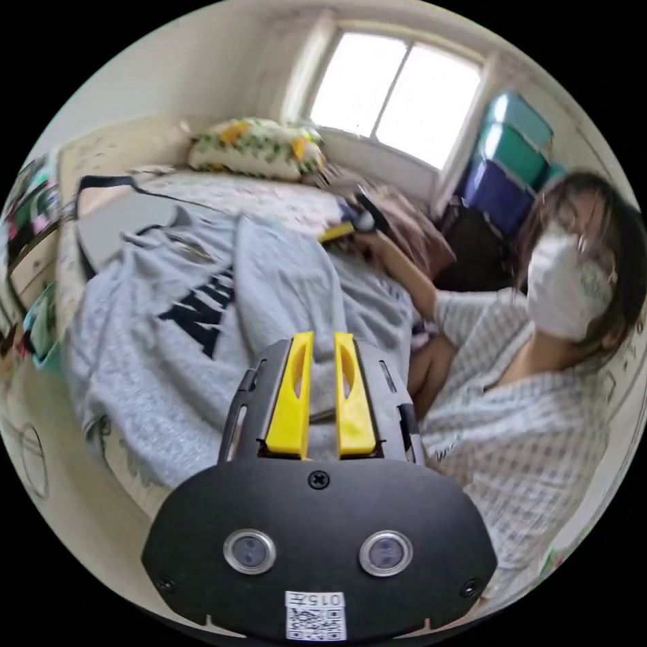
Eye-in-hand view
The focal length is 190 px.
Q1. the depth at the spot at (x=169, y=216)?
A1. I'd say 47 cm.

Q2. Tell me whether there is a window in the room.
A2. Yes, there is a bright window in the back wall.

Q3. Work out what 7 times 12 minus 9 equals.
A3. It equals 75.

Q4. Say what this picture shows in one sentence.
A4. It is a fisheye view from a gripper in a bedroom, with clothing laid out on a bed and a masked person sitting beside it.

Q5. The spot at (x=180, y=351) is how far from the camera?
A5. It's about 21 cm away.

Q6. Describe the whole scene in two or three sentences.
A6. A gripper with yellow fingertips is held over a bed where a gray garment with dark lettering is spread out. A person in a face mask and a checkered top sits on the right, holding another device with a yellow tip. Behind them are a bright window, a patterned pillow and a stack of storage bins.

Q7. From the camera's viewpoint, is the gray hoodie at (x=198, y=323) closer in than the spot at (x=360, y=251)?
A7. Yep

